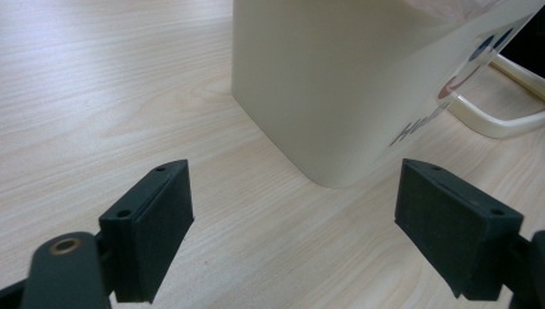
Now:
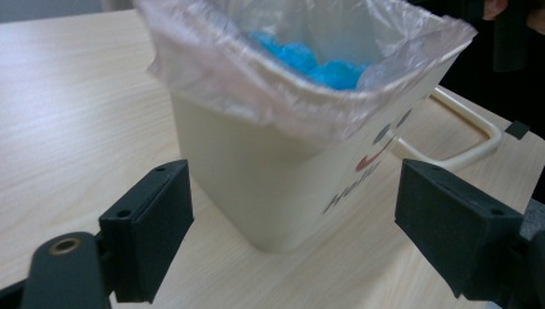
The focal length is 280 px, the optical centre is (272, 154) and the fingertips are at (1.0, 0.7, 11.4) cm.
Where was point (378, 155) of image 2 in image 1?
[459, 85]
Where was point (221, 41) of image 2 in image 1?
out of view
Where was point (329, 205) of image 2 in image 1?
[398, 137]
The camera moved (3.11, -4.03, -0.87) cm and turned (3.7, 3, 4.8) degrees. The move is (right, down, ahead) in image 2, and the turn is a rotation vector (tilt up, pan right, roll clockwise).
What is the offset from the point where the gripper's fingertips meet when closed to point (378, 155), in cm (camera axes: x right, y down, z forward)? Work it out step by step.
In image 1: (459, 85)
Lens distortion: small
Corrected for the turn = (459, 85) rotated by (-3.7, -3, -4.8) degrees = (431, 92)
Shift in y = 92 - 155 = -63 px
Pixels from centre = 92 - 154 = -62 px
Depth = (focal length * move down - pixels from centre * move ahead) / shift = (280 * (-4.03) - (-62) * (-0.87)) / (-63) = (-1128.4 - 53.94) / (-63) = -1182.34 / (-63) = 18.8 cm
Right of the camera = (x - centre x) * depth / focal length = (378 - 272) * 18.8 / 280 = 7.1 cm
Down from the camera = (y - centre y) * depth / focal length = (155 - 154) * 18.8 / 280 = 0.1 cm
Offset = (right, down, depth) - fingertips = (7.1, 0.1, 18.8) - (1.0, 0.7, 11.4) = (6.1, -0.6, 7.4) cm
Between the fingers? no
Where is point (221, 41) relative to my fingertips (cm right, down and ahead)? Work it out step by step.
In image 1: out of view, so can't triangulate
Depth by eye ~ 10.9 cm
Right of the camera = (x - centre x) * depth / focal length = (221 - 272) * 10.9 / 280 = -2.0 cm
Down from the camera = (y - centre y) * depth / focal length = (41 - 154) * 10.9 / 280 = -4.4 cm
Offset = (right, down, depth) - fingertips = (-2.0, -4.4, 10.9) - (1.0, 0.7, 11.4) = (-3.0, -5.1, -0.5) cm
Between the fingers? no
